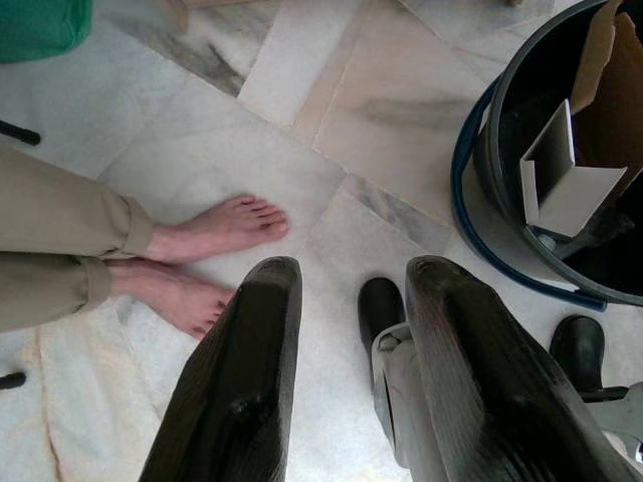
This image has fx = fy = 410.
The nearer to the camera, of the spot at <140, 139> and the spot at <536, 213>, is the spot at <536, 213>.
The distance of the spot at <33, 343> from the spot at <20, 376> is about 6 cm.
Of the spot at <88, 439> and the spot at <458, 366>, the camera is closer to the spot at <458, 366>.
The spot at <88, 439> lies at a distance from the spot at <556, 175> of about 78 cm.
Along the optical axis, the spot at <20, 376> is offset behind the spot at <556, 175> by 36 cm.
